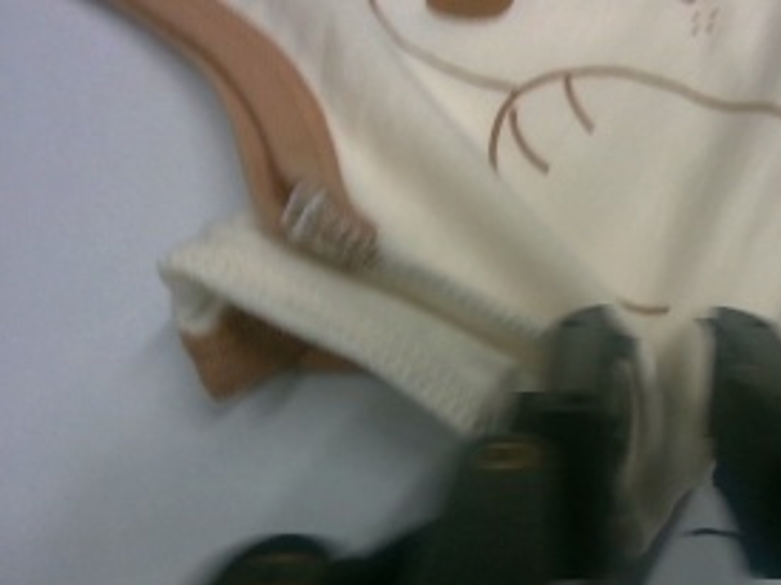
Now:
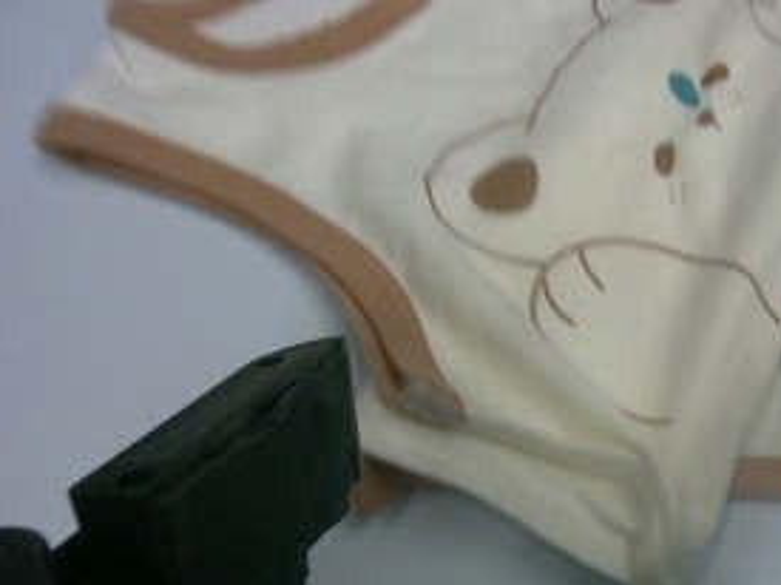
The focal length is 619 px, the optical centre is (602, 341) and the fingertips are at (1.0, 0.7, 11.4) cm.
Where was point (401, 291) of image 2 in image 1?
[309, 92]
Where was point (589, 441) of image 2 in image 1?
[554, 321]
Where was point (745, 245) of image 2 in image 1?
out of view
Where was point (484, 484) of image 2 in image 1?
[395, 361]
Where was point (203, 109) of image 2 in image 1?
out of view
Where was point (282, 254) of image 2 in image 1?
[157, 43]
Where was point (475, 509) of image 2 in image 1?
[386, 398]
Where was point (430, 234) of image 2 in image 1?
[360, 30]
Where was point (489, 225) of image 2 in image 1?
[444, 32]
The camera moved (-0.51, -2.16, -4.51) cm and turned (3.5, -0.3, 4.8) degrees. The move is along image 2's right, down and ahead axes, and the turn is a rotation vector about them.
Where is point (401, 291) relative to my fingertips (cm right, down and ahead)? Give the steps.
Match in image 1: (309, 92)
Lens distortion: small
Without the rotation = (309, 92) rotated by (-3.5, 0.3, -4.8) degrees = (301, 160)
Parallax in y = 160 - 291 = -131 px
Pixels from centre = 160 - 341 = -181 px
Depth = (focal length × move down - pixels from centre × move ahead) / parallax = (619 × (-2.16) - (-181) × (-4.51)) / (-131) = (-1337.04 - 816.31) / (-131) = -2153.35 / (-131) = 16.4 cm
Right of the camera = (x - centre x) × depth / focal length = (401 - 602) × 16.4 / 619 = -5.3 cm
Down from the camera = (y - centre y) × depth / focal length = (291 - 341) × 16.4 / 619 = -1.3 cm
From the fingertips = (right, down, depth) - fingertips = (-5.3, -1.3, 16.4) - (1.0, 0.7, 11.4) = (-6.3, -2.0, 5.0) cm
Between the fingers? no
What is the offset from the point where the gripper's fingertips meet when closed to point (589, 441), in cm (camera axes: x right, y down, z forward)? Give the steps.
Match in image 1: (554, 321)
Lens distortion: small
Without the rotation = (554, 321) rotated by (-3.5, 0.3, -4.8) degrees = (557, 363)
Parallax in y = 363 - 441 = -78 px
Pixels from centre = 363 - 341 = 22 px
Depth = (focal length × move down - pixels from centre × move ahead) / parallax = (619 × (-2.16) - 22 × (-4.51)) / (-78) = (-1337.04 - (-99.22)) / (-78) = -1237.82 / (-78) = 15.9 cm
Right of the camera = (x - centre x) × depth / focal length = (589 - 602) × 15.9 / 619 = -0.3 cm
Down from the camera = (y - centre y) × depth / focal length = (441 - 341) × 15.9 / 619 = 2.6 cm
From the fingertips = (right, down, depth) - fingertips = (-0.3, 2.6, 15.9) - (1.0, 0.7, 11.4) = (-1.3, 1.9, 4.5) cm
Between the fingers? no
